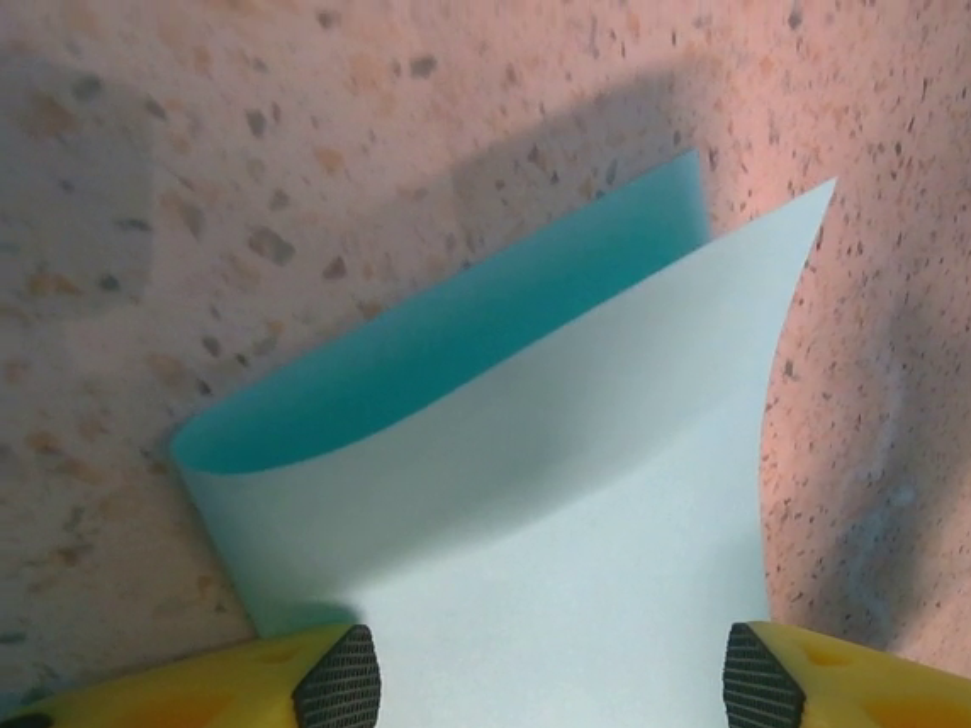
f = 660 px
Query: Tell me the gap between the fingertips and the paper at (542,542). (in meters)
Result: 0.02 m.
